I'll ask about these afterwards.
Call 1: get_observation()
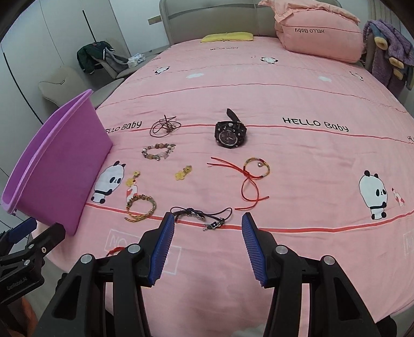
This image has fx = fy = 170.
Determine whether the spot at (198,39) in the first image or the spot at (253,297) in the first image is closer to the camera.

The spot at (253,297) in the first image.

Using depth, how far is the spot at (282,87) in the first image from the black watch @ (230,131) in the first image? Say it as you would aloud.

Three hundred thirty millimetres.

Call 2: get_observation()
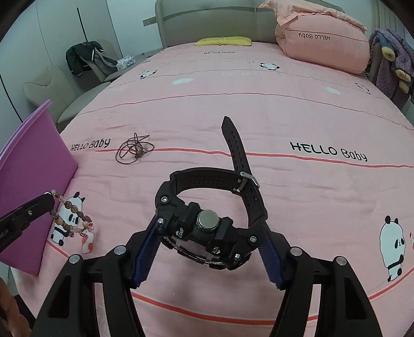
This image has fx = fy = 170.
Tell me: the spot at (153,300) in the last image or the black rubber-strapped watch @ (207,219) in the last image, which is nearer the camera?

The black rubber-strapped watch @ (207,219) in the last image.

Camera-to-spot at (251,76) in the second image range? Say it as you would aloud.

Five hundred twenty-two millimetres.

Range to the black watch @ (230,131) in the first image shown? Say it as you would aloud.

Three hundred twenty-three millimetres.

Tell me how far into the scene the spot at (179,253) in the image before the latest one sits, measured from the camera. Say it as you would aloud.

Two hundred twenty-two millimetres.

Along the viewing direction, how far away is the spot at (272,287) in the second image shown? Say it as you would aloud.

One hundred thirty-five millimetres.

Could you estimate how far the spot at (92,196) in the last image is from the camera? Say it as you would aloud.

Two hundred fifty-four millimetres.

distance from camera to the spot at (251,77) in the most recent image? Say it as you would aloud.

Five hundred eighteen millimetres.

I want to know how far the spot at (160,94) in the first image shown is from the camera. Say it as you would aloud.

Five hundred eighty-three millimetres.

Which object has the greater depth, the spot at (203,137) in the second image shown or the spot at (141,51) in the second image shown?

The spot at (141,51) in the second image shown.

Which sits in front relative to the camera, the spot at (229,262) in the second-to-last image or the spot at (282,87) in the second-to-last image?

The spot at (229,262) in the second-to-last image.

